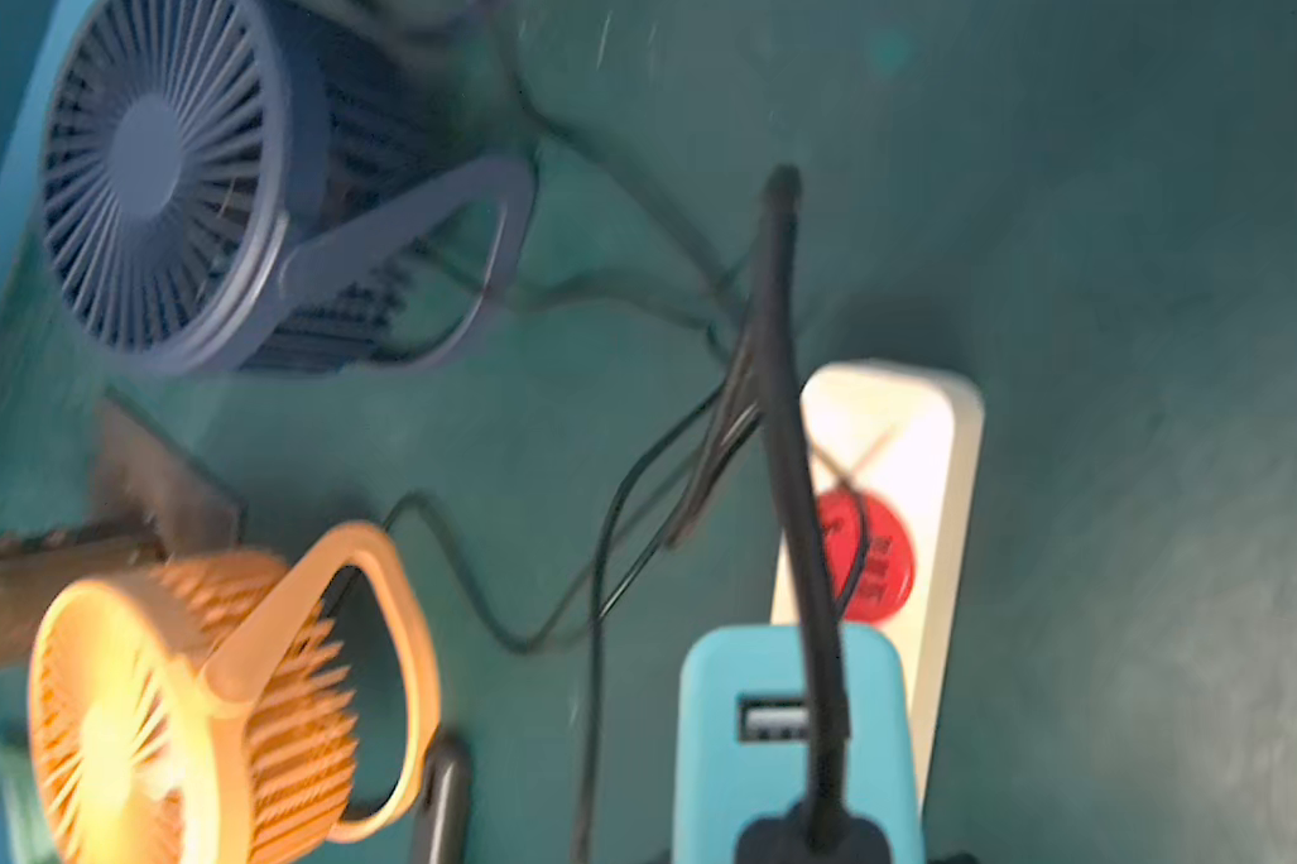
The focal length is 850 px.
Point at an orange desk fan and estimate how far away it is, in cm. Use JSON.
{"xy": [192, 729], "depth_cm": 30.9}
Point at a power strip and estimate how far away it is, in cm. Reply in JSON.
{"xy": [890, 418], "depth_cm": 23.5}
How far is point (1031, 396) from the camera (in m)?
0.242
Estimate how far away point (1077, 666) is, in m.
0.241
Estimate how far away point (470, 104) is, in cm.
33.9
